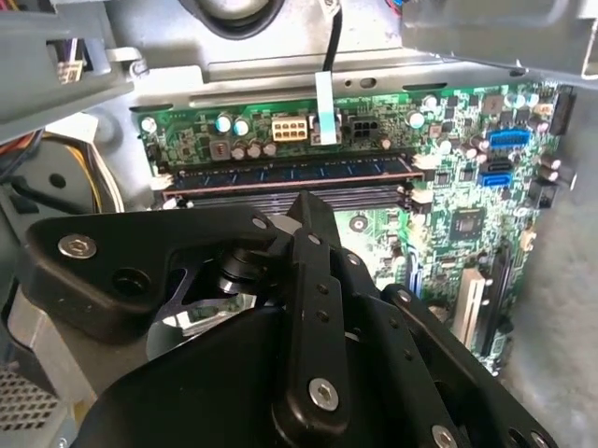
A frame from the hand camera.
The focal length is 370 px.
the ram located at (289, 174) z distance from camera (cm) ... 19.6
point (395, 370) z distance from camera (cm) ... 7.5
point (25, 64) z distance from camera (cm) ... 12.5
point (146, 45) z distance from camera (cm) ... 19.9
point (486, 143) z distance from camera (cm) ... 20.5
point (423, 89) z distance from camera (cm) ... 20.7
